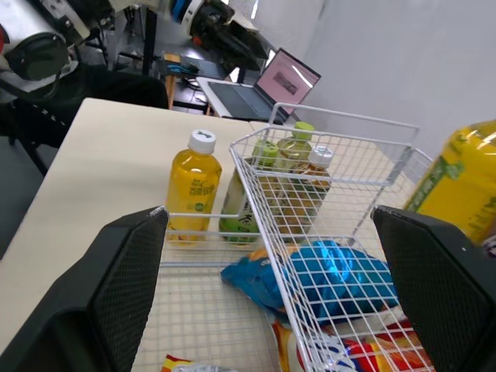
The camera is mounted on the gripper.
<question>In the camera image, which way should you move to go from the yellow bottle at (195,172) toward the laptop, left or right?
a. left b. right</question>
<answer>b.</answer>
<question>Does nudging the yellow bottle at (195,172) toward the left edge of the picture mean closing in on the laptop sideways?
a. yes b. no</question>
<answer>b.</answer>
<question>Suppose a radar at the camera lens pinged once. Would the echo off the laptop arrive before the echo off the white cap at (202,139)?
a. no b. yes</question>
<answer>a.</answer>
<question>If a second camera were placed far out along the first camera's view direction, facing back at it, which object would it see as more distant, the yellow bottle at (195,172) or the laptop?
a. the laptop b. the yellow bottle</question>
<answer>b.</answer>
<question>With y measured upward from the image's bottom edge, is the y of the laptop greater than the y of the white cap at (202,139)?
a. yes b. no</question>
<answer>a.</answer>
